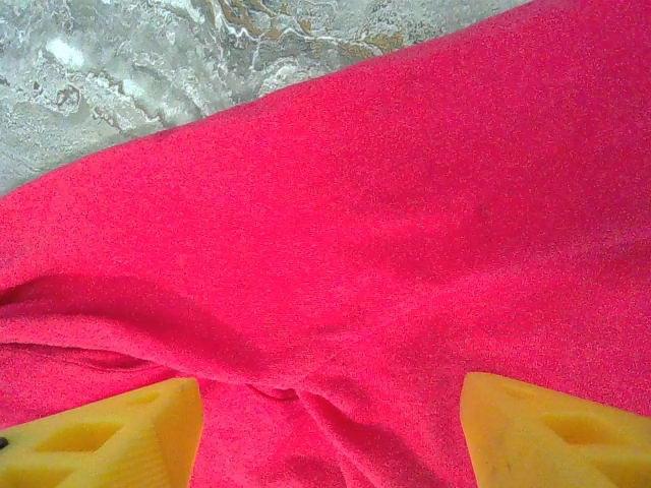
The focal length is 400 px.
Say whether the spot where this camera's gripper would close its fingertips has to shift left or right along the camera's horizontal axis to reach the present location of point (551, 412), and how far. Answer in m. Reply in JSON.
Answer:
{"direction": "right", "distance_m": 0.040}

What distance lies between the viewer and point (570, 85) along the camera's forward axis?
0.12 meters

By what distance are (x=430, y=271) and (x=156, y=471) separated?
0.327ft

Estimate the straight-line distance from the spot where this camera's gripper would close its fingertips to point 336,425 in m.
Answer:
0.07

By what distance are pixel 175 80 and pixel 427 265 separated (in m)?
0.15

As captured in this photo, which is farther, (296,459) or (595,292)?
(296,459)

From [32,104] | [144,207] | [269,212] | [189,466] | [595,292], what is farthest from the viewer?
[32,104]

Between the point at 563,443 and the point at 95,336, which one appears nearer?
the point at 563,443

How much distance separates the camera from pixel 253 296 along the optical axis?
0.18 m

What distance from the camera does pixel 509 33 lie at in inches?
4.74

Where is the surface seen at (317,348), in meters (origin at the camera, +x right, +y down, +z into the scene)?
(-0.004, 0.042, 0.161)

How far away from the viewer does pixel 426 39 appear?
145 mm

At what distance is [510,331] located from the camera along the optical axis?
0.14 metres

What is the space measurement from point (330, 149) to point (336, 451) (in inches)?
5.00

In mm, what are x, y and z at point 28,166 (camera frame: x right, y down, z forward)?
(-193, -51, 254)

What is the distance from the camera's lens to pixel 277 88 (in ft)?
0.57

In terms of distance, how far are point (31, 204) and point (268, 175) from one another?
160 mm

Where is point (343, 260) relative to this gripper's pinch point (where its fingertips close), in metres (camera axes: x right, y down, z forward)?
(0.005, -0.029, 0.059)

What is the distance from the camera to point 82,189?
20.6 cm

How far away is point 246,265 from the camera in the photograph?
6.92 inches

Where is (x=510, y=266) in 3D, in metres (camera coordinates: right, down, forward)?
(0.060, 0.007, 0.129)

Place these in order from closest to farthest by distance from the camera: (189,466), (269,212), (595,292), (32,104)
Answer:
1. (189,466)
2. (595,292)
3. (269,212)
4. (32,104)

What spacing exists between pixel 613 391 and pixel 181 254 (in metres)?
0.18

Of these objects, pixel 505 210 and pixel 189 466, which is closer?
pixel 189 466

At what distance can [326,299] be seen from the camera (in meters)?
0.16

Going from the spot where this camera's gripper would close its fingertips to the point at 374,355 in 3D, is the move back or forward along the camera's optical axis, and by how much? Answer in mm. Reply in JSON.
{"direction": "forward", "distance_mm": 59}
